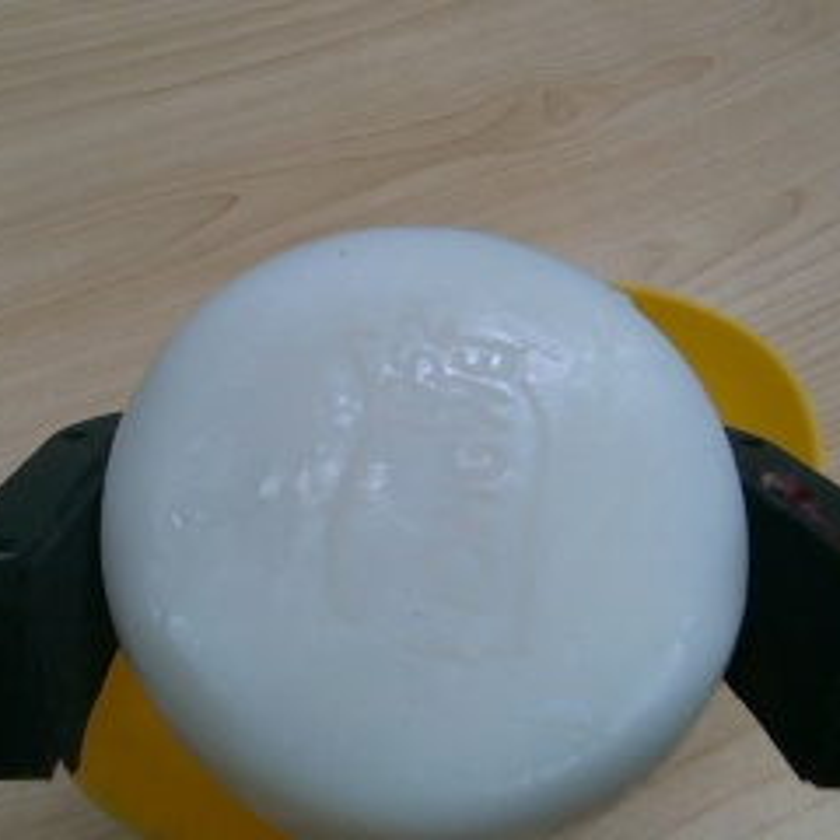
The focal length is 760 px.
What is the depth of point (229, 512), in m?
0.072
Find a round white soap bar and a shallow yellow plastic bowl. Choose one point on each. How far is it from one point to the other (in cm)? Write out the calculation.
Round white soap bar: at (425, 547), depth ~ 7.0 cm
Shallow yellow plastic bowl: at (148, 782), depth ~ 10.1 cm
Difference in the image plane ~ 4.9 cm
Depth difference = 10.1 - 7.0 = 3.1 cm
Distance = sqrt(difference in the image plane**2 + depth difference**2) = sqrt(4.9**2 + 3.1**2) = 5.8 cm
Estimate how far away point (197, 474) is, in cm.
7.3
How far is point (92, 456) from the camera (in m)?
0.085
